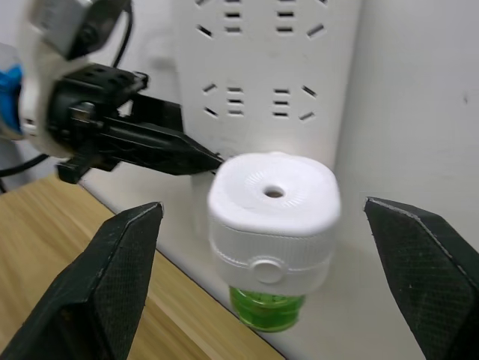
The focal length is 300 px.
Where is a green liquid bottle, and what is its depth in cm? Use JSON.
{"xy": [267, 308], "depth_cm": 13.9}
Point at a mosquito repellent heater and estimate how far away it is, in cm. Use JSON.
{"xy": [272, 213], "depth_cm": 11.1}
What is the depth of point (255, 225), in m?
0.11
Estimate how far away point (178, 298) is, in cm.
36.9
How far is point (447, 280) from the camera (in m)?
0.06
